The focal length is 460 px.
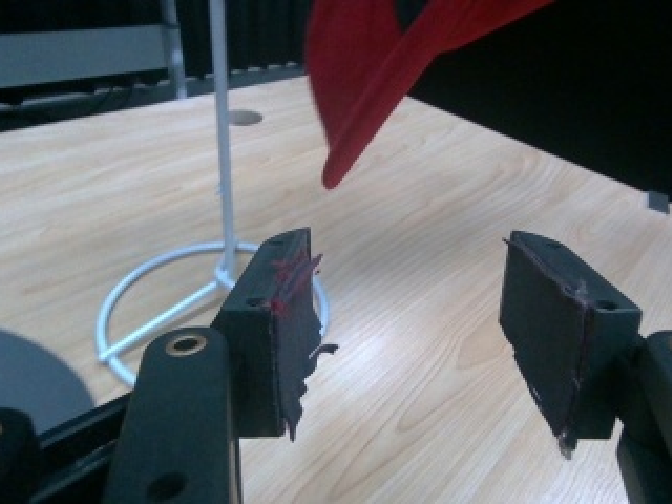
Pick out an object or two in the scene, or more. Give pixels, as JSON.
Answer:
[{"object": "red brim", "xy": [374, 95]}]

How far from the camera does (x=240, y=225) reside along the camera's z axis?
0.37m

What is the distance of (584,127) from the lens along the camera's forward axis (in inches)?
47.63

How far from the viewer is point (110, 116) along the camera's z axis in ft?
1.71

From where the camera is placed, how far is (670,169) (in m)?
1.09

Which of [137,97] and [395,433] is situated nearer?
[395,433]

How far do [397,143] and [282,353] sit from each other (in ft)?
1.58

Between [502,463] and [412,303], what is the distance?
11.9cm

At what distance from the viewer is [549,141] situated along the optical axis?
130.2cm

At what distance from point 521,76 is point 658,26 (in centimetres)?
35.9

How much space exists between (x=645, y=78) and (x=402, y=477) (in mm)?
1237

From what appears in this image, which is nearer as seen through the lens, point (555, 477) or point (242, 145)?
point (555, 477)

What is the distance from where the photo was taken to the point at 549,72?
1.23m

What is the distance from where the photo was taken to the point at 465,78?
56.71 inches

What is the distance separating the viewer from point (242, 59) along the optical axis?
8.145 feet

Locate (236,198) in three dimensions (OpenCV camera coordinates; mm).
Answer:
(-86, -47, 407)

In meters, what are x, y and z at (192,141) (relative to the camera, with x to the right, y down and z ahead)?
(-0.149, -0.115, 0.487)

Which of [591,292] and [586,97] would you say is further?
[586,97]
